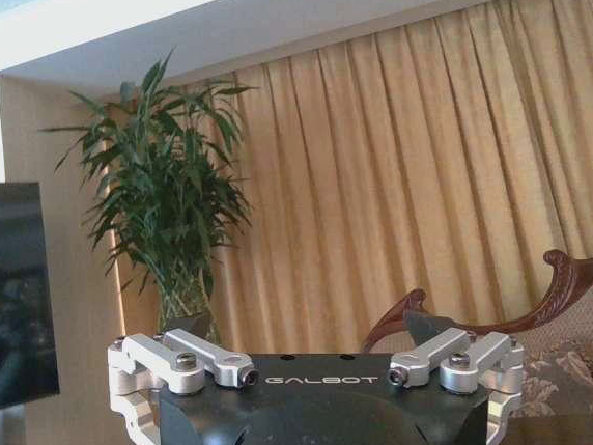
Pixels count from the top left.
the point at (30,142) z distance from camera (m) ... 2.15
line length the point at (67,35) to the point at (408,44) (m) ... 1.83
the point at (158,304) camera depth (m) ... 2.60
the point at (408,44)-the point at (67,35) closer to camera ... point at (67,35)
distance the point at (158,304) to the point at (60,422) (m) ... 0.81
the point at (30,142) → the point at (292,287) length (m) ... 1.65
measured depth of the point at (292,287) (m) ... 2.43
